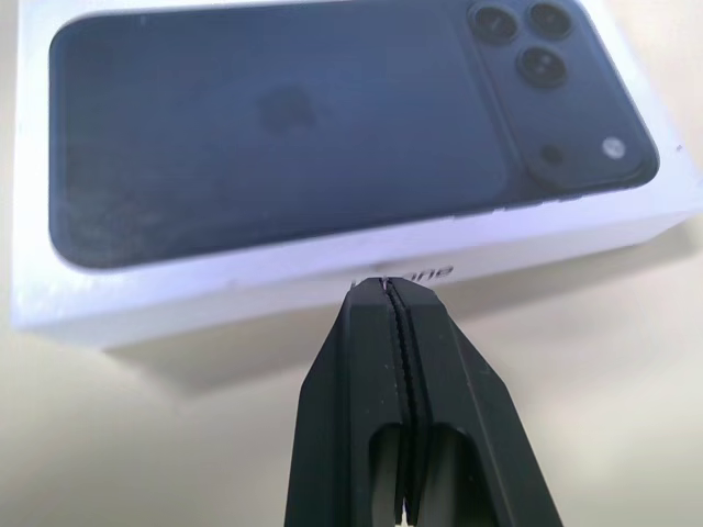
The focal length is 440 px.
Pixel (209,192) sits 96 mm from the camera.
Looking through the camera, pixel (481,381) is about 66 mm away.
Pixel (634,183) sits 116 mm from the camera.
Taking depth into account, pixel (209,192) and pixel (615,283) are 115 mm apart.
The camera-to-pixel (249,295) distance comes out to 96 mm.
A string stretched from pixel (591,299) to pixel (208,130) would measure 114 mm.
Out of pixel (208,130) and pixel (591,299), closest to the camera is pixel (208,130).
